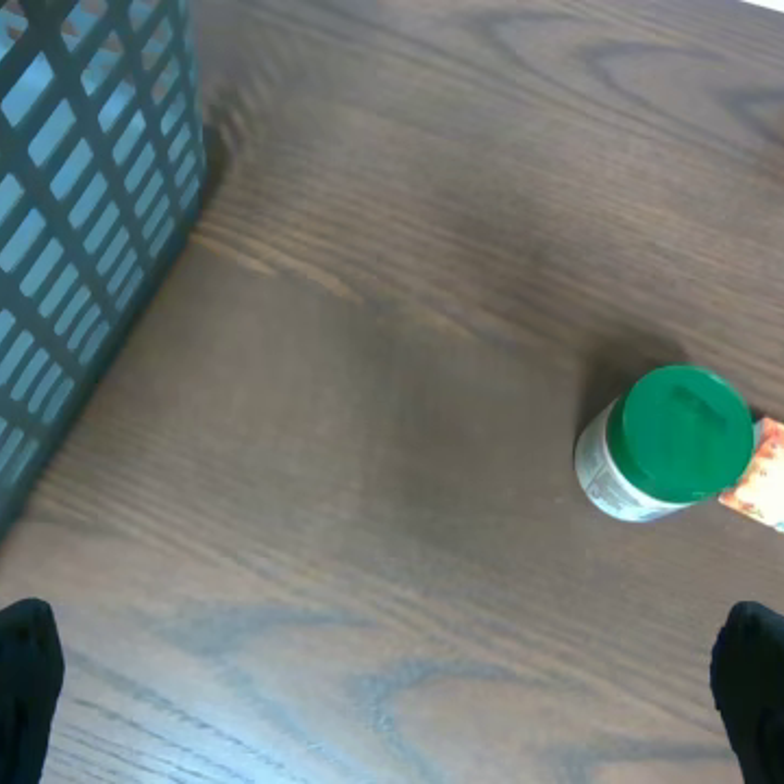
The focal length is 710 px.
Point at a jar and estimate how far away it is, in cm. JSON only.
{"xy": [665, 447], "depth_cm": 33.9}
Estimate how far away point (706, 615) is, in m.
0.396
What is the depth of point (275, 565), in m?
0.394
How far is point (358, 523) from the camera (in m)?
0.404
